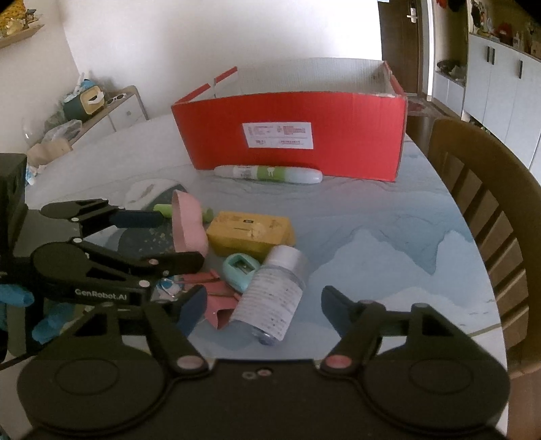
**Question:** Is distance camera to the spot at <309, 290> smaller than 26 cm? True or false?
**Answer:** true

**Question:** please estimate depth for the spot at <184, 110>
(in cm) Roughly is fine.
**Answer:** 27

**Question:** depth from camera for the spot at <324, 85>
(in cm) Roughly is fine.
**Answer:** 37

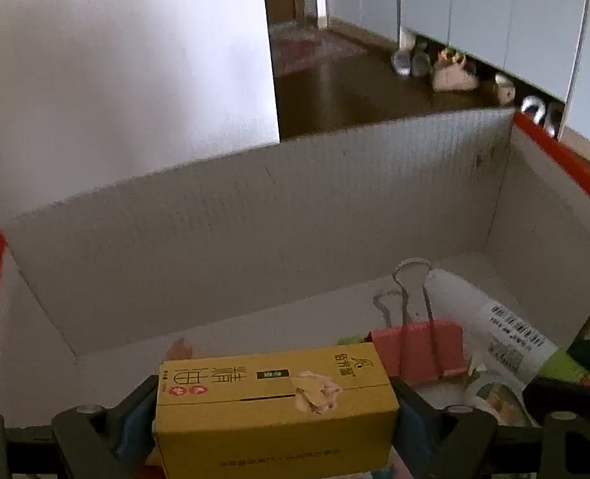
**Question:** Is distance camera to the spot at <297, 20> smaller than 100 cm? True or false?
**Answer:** false

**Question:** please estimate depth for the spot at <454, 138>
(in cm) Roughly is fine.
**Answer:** 23

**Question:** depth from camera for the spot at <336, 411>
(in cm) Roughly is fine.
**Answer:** 11

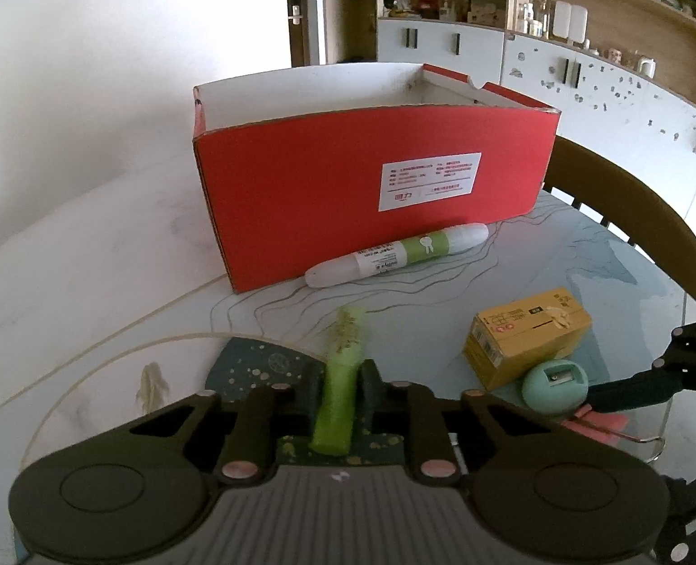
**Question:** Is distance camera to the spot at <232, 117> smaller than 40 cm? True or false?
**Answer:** true

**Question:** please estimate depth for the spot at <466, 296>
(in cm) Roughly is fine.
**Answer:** 20

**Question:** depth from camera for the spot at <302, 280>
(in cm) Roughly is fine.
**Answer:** 22

